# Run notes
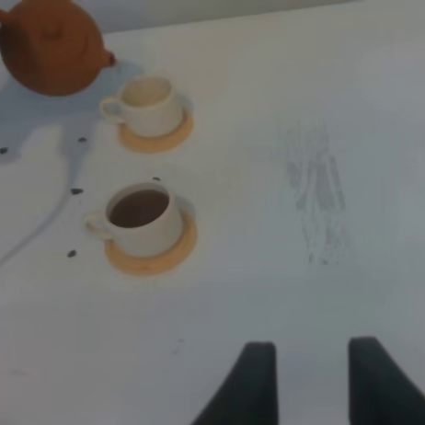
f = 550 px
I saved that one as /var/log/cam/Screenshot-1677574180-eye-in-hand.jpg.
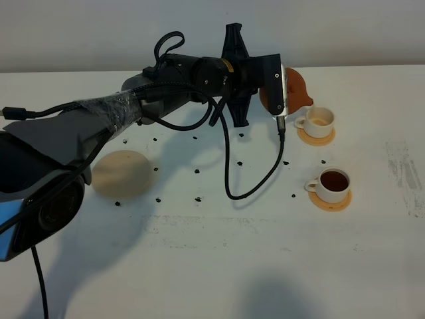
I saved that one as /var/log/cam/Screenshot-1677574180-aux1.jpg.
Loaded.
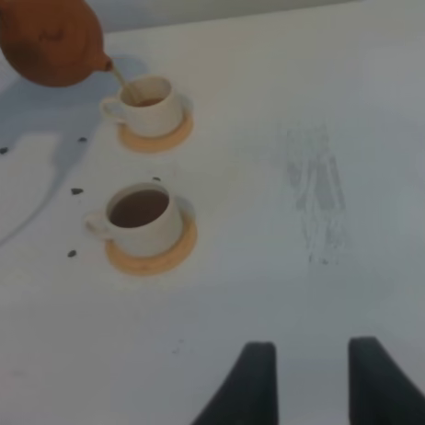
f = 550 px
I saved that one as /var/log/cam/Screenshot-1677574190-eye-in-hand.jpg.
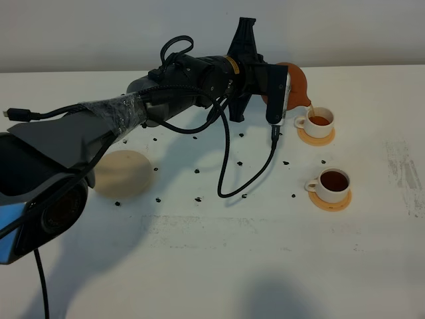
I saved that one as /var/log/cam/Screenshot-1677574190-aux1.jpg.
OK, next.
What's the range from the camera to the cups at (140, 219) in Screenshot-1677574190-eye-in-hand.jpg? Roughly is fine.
42 cm
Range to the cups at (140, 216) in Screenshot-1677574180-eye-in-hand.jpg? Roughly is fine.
42 cm
